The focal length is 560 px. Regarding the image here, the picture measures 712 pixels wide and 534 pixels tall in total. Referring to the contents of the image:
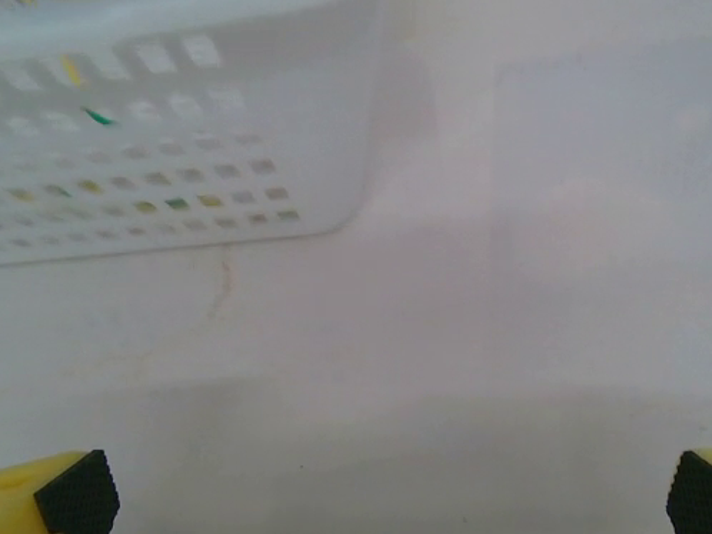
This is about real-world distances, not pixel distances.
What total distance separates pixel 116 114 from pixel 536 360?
12.7 cm

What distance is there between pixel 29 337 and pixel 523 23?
25.7 cm

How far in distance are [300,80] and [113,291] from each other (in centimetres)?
11.7

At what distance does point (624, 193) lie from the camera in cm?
19.4

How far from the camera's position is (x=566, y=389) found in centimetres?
15.2

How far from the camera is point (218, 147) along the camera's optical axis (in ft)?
0.49

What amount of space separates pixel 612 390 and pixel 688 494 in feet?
0.21

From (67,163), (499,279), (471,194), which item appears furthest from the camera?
(471,194)

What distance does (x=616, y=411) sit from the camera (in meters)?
0.14

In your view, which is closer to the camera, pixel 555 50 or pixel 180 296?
pixel 180 296

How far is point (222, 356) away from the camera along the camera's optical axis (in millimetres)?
177

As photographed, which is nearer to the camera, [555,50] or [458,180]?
[458,180]

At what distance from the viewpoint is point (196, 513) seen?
14.7cm

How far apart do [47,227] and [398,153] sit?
0.13 m

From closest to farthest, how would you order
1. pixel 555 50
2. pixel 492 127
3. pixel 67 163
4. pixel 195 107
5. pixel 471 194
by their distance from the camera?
1. pixel 195 107
2. pixel 67 163
3. pixel 471 194
4. pixel 492 127
5. pixel 555 50

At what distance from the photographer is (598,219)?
7.42 inches

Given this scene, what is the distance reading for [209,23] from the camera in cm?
10.1

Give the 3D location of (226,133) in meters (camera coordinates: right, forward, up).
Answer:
(-0.032, 0.142, 0.033)

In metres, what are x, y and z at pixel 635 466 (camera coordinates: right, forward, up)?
(0.069, 0.136, -0.050)

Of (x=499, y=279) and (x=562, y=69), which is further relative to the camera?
(x=562, y=69)

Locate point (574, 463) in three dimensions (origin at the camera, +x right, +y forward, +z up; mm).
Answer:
(55, 139, -50)

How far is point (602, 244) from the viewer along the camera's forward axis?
0.594 feet
